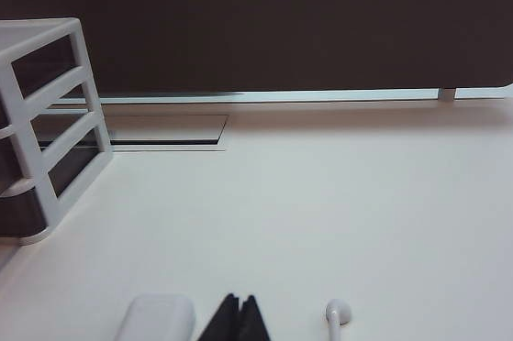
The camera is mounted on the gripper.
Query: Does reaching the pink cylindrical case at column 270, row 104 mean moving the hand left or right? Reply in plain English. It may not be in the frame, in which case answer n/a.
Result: n/a
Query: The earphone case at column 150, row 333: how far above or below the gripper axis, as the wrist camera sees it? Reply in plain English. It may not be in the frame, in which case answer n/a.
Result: To bring the jaws onto the earphone case at column 150, row 333 vertically in the wrist view, the gripper should travel 5.6 inches down.
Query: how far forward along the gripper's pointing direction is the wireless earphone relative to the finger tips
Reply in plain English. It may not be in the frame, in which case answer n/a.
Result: The approach depth from the fingertips to the wireless earphone is about 4.3 inches.
